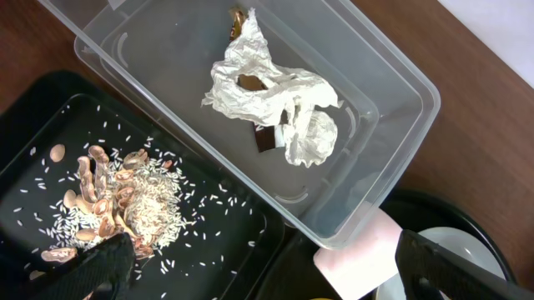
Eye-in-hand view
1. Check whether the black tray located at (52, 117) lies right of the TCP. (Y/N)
N.
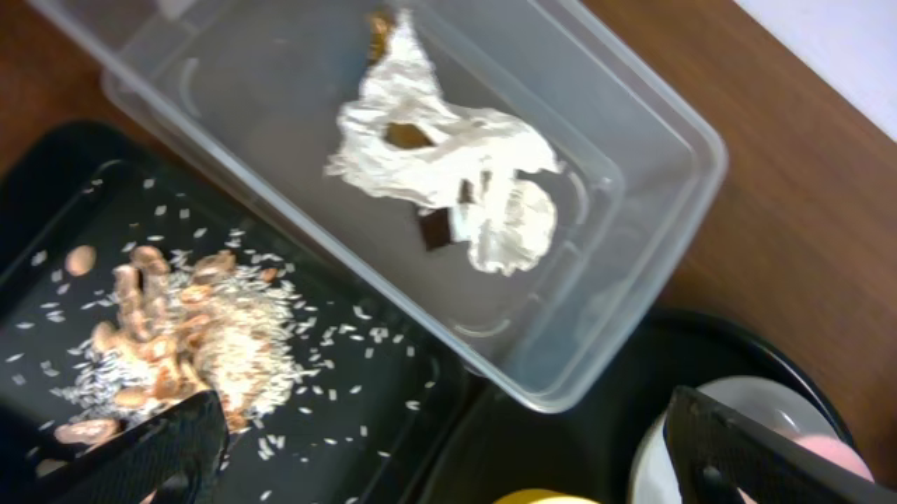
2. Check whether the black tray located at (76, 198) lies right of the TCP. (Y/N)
N.
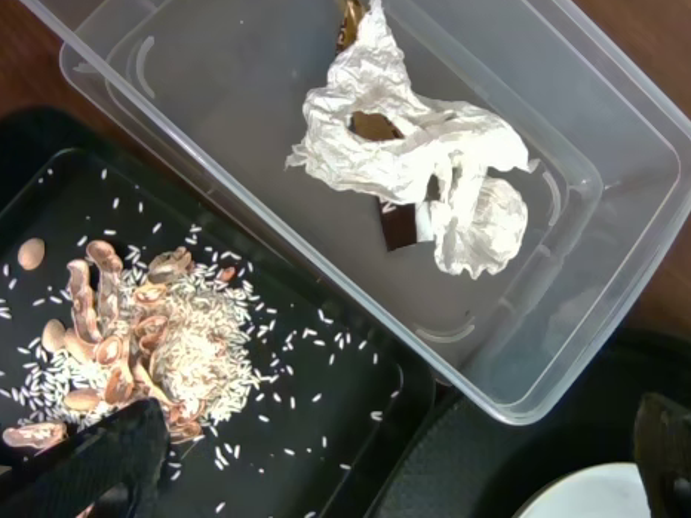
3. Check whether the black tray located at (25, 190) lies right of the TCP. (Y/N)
N.
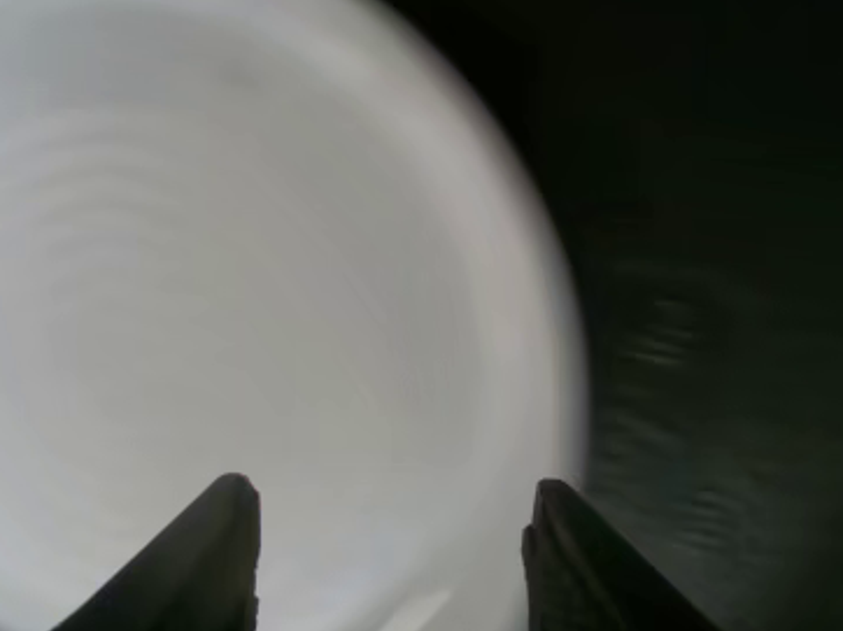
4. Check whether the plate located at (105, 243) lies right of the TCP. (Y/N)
N.
